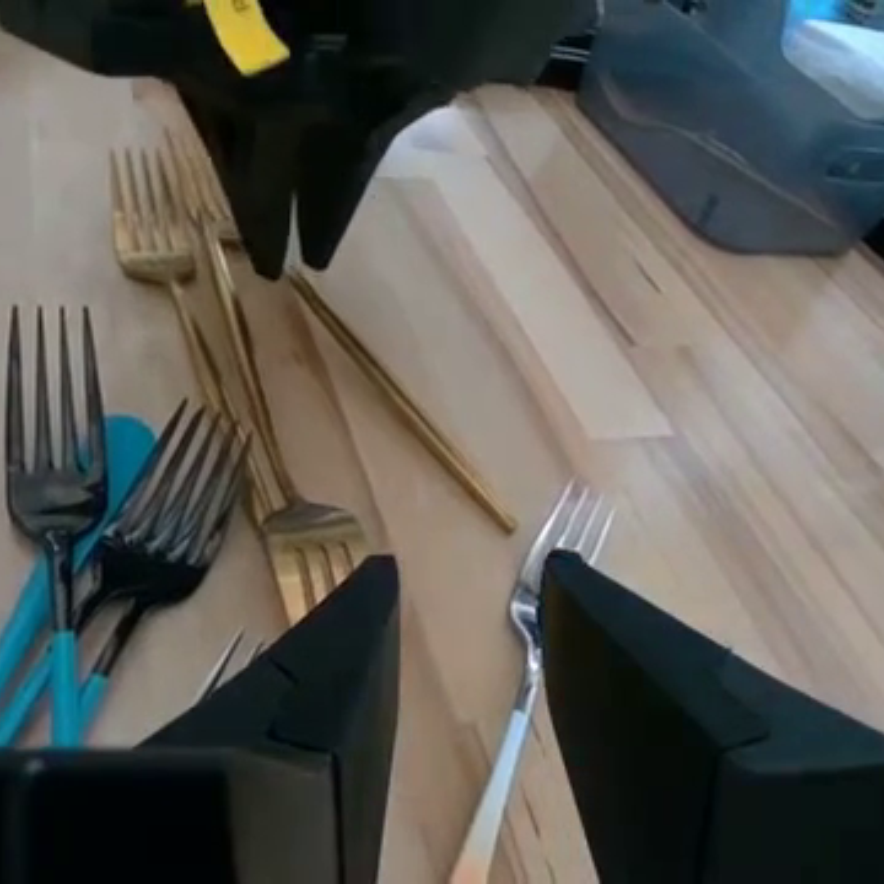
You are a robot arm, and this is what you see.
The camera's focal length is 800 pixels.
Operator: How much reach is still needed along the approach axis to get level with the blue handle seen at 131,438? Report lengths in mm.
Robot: About 125 mm.
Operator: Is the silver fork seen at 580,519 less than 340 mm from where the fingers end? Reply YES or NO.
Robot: YES.
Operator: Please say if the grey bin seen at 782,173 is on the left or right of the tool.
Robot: Right.
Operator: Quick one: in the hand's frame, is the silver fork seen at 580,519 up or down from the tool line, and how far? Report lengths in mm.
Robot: 62 mm down.
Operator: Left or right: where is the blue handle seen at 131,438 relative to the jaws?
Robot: Left.
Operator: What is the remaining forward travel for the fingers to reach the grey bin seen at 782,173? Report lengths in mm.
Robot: About 333 mm.
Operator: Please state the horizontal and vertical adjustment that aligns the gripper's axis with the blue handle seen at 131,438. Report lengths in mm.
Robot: 91 mm left / 25 mm down.
